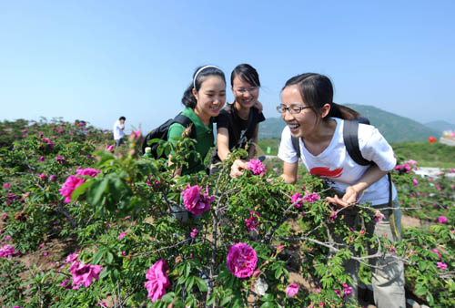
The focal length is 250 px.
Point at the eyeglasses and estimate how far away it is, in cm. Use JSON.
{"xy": [291, 108], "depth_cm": 105.0}
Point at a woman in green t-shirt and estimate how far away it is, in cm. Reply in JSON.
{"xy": [201, 112], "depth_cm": 128.6}
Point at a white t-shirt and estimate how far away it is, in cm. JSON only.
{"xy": [343, 162], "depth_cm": 112.8}
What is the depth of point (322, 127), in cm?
111.5
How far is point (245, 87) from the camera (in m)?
1.38
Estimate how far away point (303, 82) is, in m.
1.04
